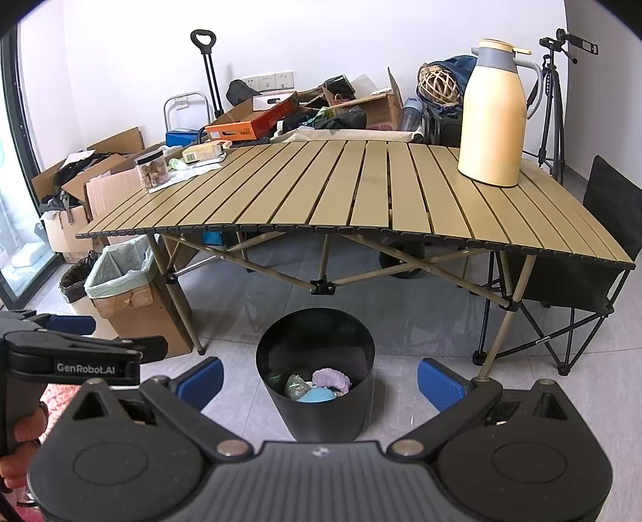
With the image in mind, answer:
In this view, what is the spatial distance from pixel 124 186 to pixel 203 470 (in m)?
1.255

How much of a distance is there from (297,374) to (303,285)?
0.802ft

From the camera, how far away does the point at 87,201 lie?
1.041 metres

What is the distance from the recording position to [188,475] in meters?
0.044

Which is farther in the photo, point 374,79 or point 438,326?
point 374,79

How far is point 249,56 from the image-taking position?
1088 millimetres

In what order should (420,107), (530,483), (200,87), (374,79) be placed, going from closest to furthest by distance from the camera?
(530,483), (420,107), (374,79), (200,87)

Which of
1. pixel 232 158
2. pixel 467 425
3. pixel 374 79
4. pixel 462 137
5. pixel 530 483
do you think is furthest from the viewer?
pixel 374 79

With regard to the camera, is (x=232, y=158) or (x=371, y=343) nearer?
(x=371, y=343)

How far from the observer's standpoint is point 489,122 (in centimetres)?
44.7

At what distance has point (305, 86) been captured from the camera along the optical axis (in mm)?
1175

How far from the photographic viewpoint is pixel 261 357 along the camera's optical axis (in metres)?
0.547

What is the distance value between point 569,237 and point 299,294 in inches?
33.88

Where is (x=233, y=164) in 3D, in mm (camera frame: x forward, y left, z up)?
(733, 241, 340)

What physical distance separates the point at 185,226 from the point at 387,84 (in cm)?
116.9

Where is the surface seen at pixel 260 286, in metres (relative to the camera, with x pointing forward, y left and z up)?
(1.110, 0.233, 0.012)

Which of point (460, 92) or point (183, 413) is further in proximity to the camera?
point (460, 92)

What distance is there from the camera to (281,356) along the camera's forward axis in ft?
2.097

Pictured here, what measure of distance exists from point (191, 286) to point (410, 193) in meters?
0.967

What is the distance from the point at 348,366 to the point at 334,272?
1.659 ft

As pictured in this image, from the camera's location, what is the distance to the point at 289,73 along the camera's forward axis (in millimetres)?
1141

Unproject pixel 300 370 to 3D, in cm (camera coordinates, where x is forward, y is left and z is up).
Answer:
(71.2, 5.3, -19.6)

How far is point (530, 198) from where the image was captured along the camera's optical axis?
478mm
